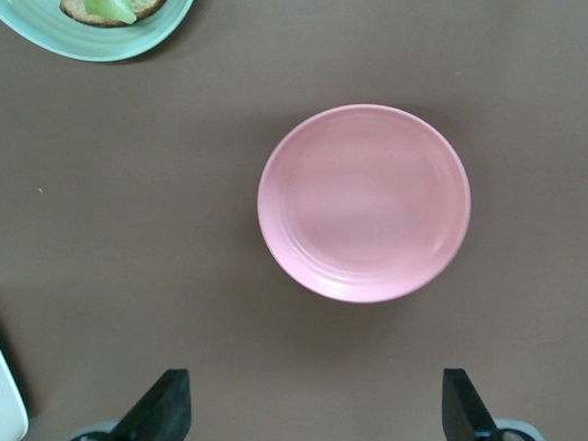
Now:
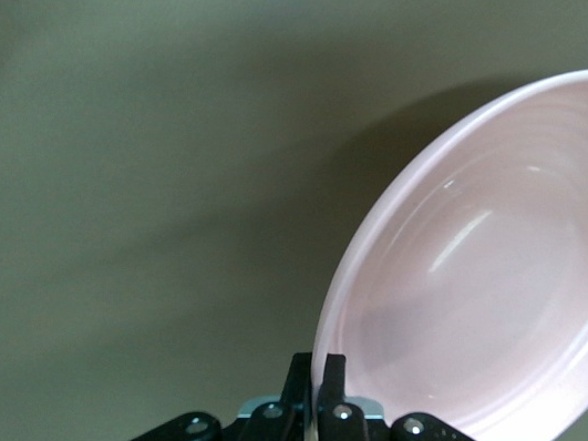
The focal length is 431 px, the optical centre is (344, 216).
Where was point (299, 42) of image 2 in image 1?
[346, 64]
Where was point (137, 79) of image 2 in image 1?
[268, 58]
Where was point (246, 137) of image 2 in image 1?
[307, 100]
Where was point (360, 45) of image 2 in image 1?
[373, 73]
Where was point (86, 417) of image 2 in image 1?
[164, 234]
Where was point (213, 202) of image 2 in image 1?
[280, 128]
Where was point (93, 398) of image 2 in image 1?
[173, 223]
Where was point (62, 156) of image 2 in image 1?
[219, 83]
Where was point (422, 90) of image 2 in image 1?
[397, 103]
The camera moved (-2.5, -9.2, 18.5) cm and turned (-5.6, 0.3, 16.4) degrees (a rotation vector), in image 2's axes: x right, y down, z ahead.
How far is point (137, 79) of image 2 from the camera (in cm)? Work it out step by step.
Match in image 1: (268, 58)
Lens distortion: small
Without the rotation = (268, 58) rotated by (5.6, -0.3, -16.4) degrees = (213, 39)
Shift in x = 213 - 137 = 76 px
Pixels from centre = 213 - 344 = -131 px
Depth = (focal length * move right - pixels from centre * move ahead) / shift = (431 * (-2.5) - (-131) * 18.5) / 76 = (-1077.5 - (-2423.5)) / 76 = 1346 / 76 = 17.7 cm
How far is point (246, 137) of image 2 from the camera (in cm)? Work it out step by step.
Match in image 1: (307, 100)
Lens distortion: small
Without the rotation = (307, 100) rotated by (5.6, -0.3, -16.4) degrees = (265, 70)
Shift in y = 70 - 137 = -67 px
Pixels from centre = 70 - 216 = -146 px
Depth = (focal length * move down - pixels from centre * move ahead) / shift = (431 * (-9.2) - (-146) * 18.5) / (-67) = (-3965.2 - (-2701)) / (-67) = -1264.2 / (-67) = 18.9 cm
